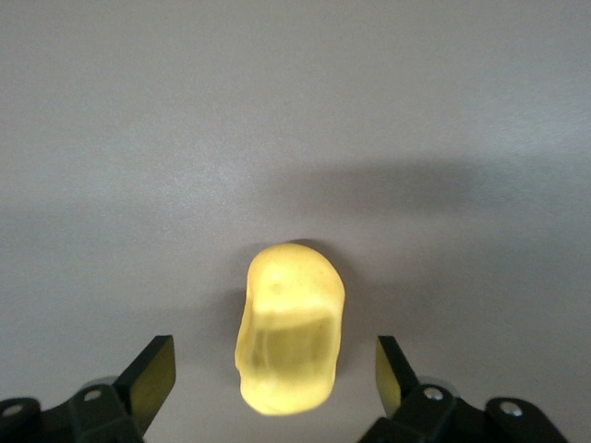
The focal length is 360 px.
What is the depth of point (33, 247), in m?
0.224
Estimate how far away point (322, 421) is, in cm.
22.2
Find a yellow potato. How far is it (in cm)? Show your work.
Pixel: (288, 345)
Endpoints: (277, 414), (304, 246)
Apparent span = √((304 - 277)² + (414 - 246)²) = 170 px
True span ≈ 8.2 cm
Depth = focal length × true span / apparent span = 360 × 8.2 / 170 = 17.4 cm
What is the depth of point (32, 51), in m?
0.212
